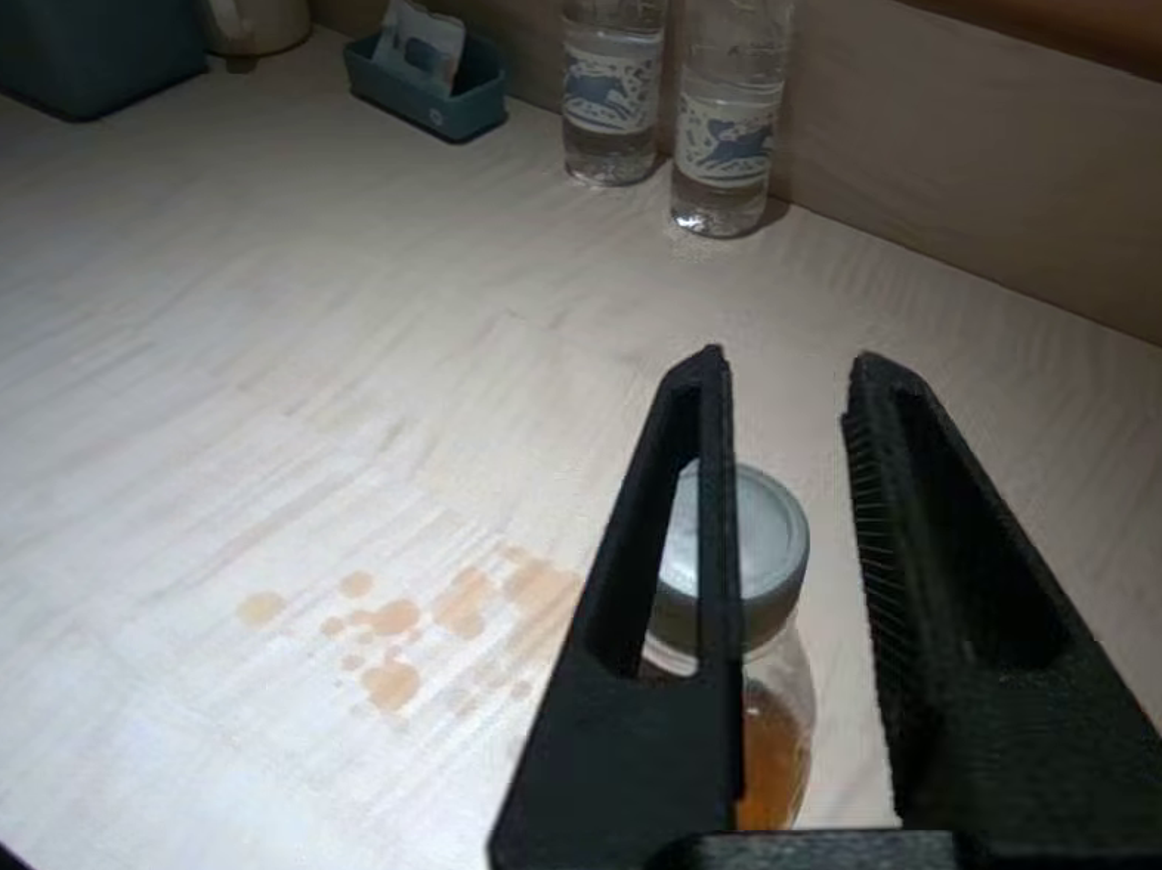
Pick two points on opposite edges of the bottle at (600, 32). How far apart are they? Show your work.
True size ≈ 6.0 cm
Endpoints: (564, 30), (662, 36)
Apparent size = sqrt((662 - 564)^2 + (36 - 30)^2) = 98 px
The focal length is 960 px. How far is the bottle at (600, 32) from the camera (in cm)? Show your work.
Distance = focal length * true size / apparent size = 960 * 6.0 / 98 = 58.8 cm
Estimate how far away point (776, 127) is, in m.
0.62
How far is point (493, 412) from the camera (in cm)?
49.0
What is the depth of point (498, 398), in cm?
49.7
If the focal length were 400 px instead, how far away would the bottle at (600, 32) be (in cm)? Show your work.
Distance = focal length * true size / apparent size = 400 * 6.0 / 98 = 24.5 cm
